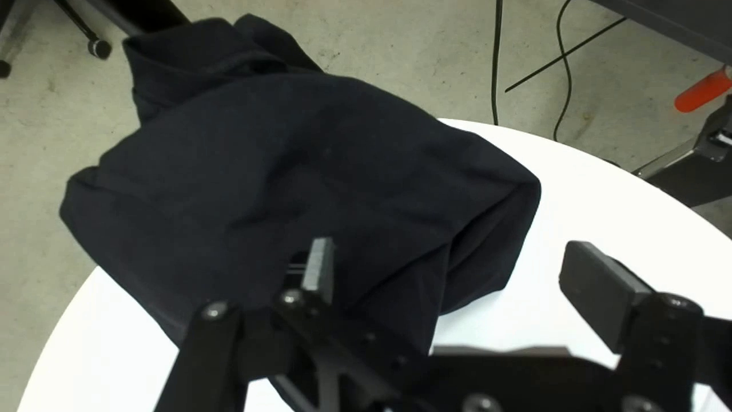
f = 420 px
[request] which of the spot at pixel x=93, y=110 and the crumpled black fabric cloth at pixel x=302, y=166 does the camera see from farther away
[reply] spot at pixel x=93, y=110
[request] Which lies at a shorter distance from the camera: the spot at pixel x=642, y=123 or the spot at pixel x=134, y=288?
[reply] spot at pixel x=134, y=288
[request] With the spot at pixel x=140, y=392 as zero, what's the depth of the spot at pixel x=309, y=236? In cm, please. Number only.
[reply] -29.3
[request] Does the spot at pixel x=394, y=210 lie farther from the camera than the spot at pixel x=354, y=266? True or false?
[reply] true
